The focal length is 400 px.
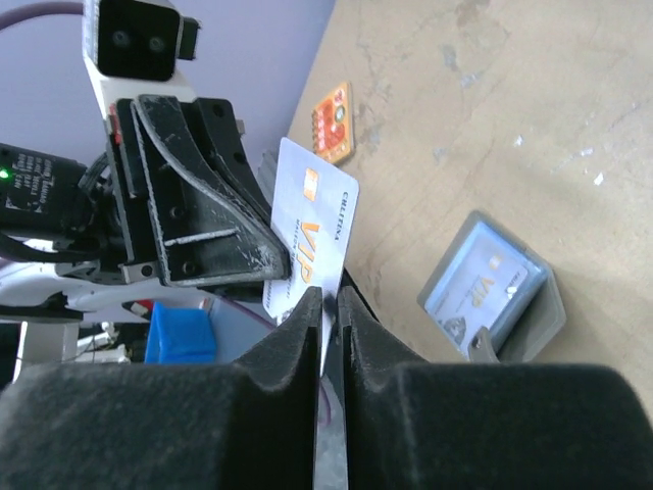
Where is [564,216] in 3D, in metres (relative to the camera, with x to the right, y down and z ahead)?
(0.163, -0.024, 0.279)

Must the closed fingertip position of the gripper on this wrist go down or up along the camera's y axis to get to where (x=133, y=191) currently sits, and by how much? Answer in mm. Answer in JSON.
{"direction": "up", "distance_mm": 46}

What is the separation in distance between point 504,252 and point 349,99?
1.021ft

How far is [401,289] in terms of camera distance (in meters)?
0.414

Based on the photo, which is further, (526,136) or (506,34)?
(506,34)

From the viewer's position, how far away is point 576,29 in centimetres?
28.3

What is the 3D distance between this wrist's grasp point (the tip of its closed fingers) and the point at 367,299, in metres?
0.316

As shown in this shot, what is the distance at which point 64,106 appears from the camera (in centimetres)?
57.0

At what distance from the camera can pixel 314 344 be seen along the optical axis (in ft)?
0.334

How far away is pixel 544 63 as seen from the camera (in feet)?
0.989

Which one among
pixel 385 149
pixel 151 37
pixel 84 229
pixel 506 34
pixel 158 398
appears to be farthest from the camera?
pixel 385 149

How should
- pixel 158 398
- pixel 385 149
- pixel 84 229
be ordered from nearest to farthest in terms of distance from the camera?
pixel 158 398 < pixel 84 229 < pixel 385 149

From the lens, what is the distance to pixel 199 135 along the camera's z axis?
0.216m

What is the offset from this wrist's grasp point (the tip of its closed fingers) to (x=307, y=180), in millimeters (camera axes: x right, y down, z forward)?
(-8, -42, 2)

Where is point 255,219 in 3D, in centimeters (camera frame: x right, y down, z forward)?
(-3.5, -1.4, 18.0)

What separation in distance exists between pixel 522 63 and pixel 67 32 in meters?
0.555

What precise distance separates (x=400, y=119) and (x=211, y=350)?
0.651 metres

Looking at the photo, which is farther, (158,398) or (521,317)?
(521,317)

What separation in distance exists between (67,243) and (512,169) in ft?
1.094

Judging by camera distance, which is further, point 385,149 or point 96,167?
point 385,149

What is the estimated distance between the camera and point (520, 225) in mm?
307

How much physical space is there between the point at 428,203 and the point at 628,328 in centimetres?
19.8

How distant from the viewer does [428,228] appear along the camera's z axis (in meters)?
0.389

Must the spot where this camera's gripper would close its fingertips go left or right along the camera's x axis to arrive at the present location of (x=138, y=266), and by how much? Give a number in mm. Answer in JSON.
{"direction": "left", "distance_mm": 101}

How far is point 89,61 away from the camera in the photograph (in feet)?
0.699

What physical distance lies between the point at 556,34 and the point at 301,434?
13.51 inches

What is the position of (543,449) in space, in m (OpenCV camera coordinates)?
(0.016, 0.015, 0.030)
